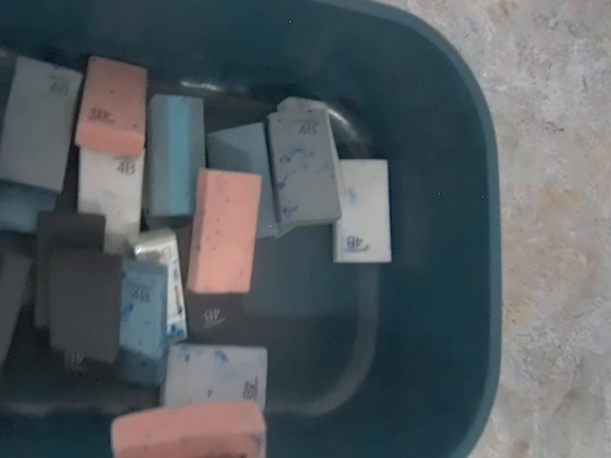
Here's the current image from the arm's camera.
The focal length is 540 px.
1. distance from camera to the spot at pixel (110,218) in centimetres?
19.9
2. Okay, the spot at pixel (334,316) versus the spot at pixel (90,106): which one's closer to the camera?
spot at pixel (90,106)
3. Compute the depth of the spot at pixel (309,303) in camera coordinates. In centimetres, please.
25.5
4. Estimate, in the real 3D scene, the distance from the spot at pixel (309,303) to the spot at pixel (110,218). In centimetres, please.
10.0
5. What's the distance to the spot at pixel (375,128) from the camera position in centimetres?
26.6
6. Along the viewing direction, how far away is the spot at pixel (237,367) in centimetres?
22.7
